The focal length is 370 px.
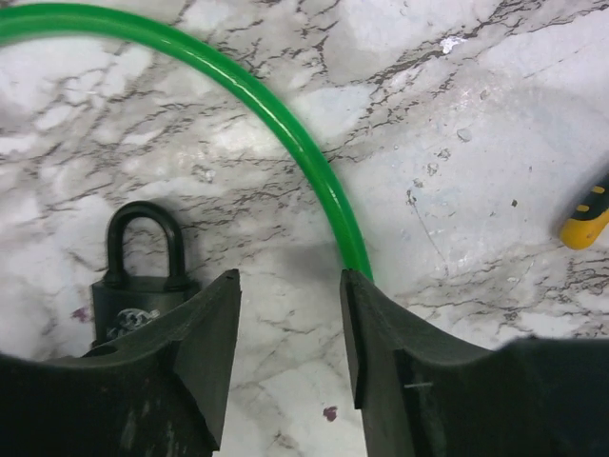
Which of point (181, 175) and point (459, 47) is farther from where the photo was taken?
point (181, 175)

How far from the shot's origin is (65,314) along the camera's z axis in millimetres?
215

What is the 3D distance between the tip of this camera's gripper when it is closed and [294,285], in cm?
3.9

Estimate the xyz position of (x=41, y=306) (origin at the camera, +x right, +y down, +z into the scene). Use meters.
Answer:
(-0.156, 0.044, 0.216)

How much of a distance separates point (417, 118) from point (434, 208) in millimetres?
40

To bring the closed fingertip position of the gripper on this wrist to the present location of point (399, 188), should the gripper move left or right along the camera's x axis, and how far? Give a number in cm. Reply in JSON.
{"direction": "right", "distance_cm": 4.7}

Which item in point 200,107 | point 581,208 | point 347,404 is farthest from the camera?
point 347,404

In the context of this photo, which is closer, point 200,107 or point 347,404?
point 200,107

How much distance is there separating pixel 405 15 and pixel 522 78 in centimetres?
5.5

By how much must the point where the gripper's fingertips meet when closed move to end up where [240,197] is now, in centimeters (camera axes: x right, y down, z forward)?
(-2.7, -3.6, 3.3)

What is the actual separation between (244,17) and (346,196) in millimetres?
92

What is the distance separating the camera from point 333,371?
0.19 metres

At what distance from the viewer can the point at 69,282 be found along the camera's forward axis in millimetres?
209

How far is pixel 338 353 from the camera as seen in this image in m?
0.19

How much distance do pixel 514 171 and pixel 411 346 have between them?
119mm

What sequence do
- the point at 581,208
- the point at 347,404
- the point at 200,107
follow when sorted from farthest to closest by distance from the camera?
1. the point at 347,404
2. the point at 200,107
3. the point at 581,208

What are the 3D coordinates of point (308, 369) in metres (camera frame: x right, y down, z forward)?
(0.001, 0.073, 0.196)

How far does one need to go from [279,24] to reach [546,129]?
12.2 centimetres

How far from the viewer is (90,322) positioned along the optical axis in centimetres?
21.3

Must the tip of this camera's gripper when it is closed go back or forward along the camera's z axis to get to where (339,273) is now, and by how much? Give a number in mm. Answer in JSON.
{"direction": "forward", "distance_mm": 33}

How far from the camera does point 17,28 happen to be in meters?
0.18

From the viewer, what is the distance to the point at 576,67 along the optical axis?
0.15m

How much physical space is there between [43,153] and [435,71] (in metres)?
0.20

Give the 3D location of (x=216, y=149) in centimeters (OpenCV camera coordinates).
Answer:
(-4.4, -3.9, 17.9)

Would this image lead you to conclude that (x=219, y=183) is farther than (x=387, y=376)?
Yes

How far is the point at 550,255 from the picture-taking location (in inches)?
6.46

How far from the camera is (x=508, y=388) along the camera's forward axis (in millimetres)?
35
